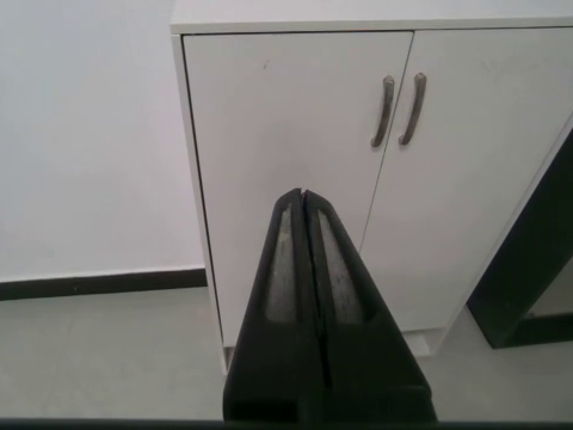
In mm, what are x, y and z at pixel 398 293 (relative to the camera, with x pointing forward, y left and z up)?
(846, -240, -169)

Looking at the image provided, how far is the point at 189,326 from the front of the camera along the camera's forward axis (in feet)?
3.61

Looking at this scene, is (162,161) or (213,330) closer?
(162,161)

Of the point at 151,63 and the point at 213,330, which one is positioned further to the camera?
the point at 213,330

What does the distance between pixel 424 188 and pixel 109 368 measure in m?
0.91

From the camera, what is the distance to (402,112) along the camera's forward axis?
0.55m

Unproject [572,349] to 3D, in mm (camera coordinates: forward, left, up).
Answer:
(1143, -828, -390)

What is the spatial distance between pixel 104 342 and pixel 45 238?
1.068ft

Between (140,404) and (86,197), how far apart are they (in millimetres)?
534

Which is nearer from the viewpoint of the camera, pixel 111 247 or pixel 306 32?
pixel 306 32

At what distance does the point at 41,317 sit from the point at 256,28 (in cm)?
107.6

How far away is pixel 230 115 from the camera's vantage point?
499 millimetres

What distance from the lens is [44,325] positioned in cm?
107.6

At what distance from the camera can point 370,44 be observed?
473 millimetres

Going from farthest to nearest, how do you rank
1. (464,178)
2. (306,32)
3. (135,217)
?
(135,217) > (464,178) > (306,32)

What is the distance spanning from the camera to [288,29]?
44.1 cm

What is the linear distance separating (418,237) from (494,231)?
5.91 inches

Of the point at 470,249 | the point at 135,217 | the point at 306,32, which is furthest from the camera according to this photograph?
the point at 135,217

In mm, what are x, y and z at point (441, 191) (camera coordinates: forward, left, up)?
(658, -257, 39)

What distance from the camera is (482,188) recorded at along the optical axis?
66.8 cm

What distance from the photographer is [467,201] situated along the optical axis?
68.2 cm

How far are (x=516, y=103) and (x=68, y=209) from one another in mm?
959

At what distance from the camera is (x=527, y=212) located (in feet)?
3.03
